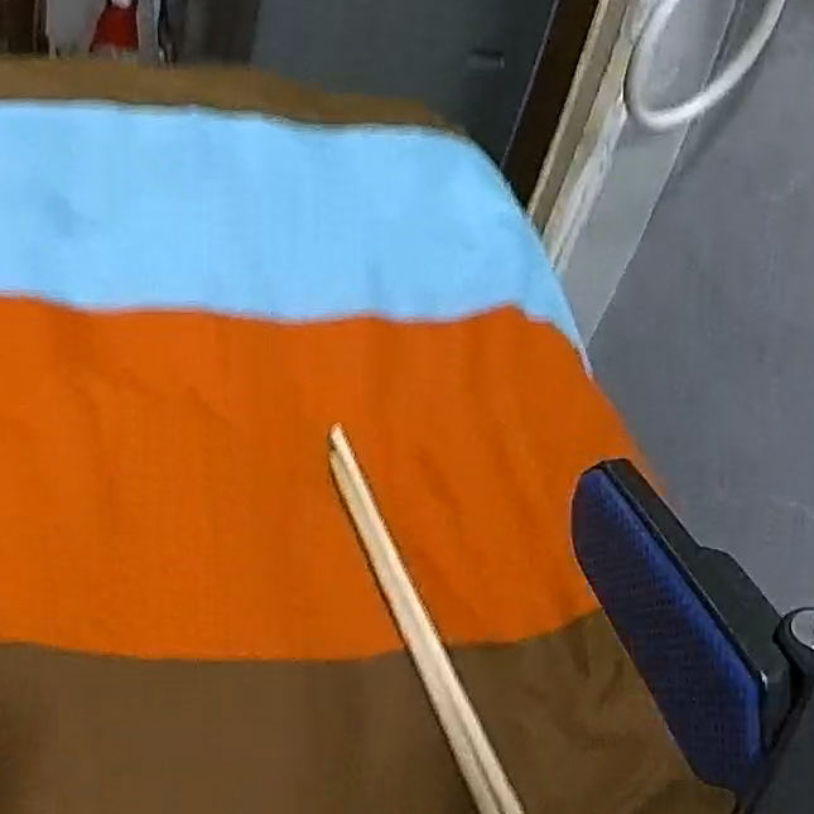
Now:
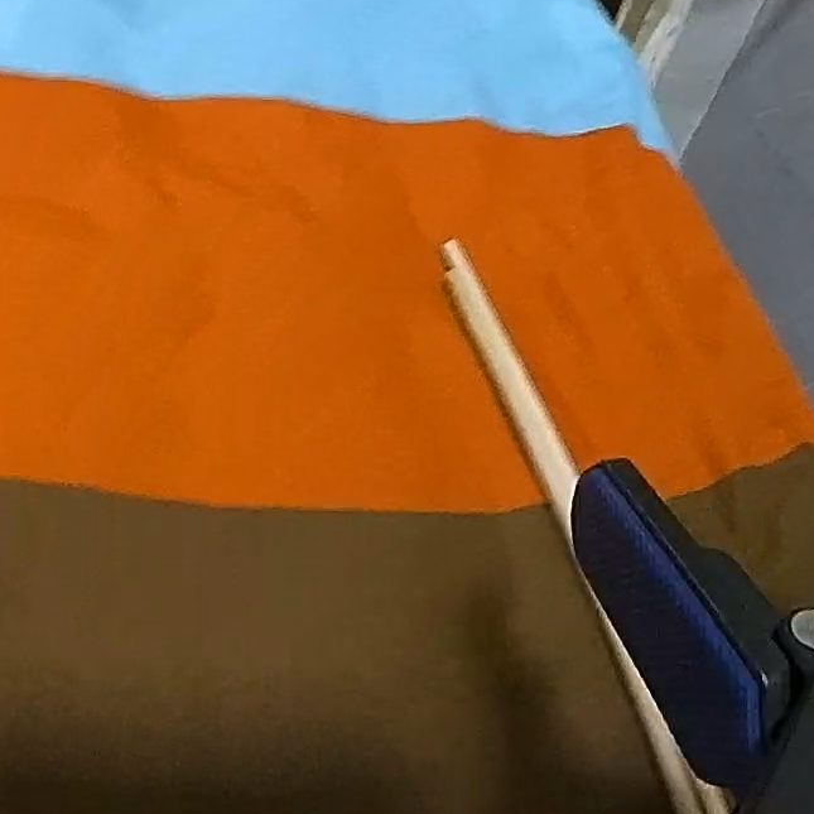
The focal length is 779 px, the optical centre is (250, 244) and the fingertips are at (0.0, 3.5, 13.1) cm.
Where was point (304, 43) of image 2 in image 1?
[217, 250]
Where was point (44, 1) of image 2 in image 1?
out of view
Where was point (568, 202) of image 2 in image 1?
[450, 383]
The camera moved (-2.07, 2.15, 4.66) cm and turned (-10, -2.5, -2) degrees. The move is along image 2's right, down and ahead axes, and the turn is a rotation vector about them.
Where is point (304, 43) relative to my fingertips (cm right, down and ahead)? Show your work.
Match in image 1: (217, 250)
Lens distortion: too large to triangulate
Depth: about 30.4 cm
Right of the camera: about 2.2 cm
Down from the camera: about -8.0 cm
From the fingertips = (right, down, depth) - fingertips = (2.2, -8.0, 30.4) - (0.0, 3.5, 13.1) = (2.2, -11.5, 17.3) cm
Is that point where the fingertips would close? no
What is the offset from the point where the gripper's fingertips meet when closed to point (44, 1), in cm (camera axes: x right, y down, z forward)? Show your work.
Match in image 1: out of view, so can't triangulate
Depth: about 28.8 cm
Right of the camera: about -8.1 cm
Down from the camera: about -9.5 cm
From the fingertips = (right, down, depth) - fingertips = (-8.1, -9.5, 28.8) - (0.0, 3.5, 13.1) = (-8.1, -13.0, 15.7) cm
Is that point where the fingertips would close? no
